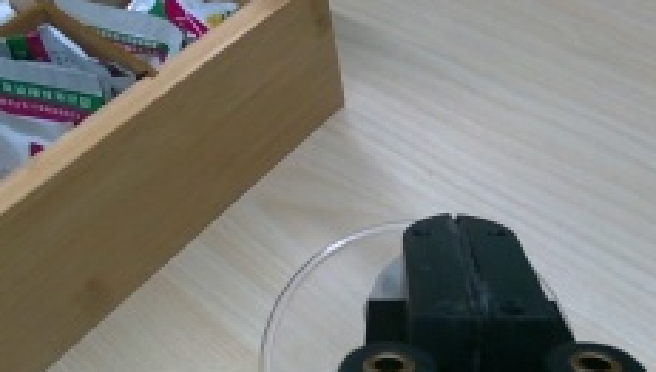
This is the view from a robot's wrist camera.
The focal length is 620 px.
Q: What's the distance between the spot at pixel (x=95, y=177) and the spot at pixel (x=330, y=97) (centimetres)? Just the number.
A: 12.2
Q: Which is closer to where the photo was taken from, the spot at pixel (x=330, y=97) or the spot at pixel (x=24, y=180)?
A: spot at pixel (x=24, y=180)
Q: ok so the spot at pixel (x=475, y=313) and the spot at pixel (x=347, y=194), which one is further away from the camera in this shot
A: spot at pixel (x=347, y=194)
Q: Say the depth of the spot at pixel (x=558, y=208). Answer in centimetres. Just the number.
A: 26.1
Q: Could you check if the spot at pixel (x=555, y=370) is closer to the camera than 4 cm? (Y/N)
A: N
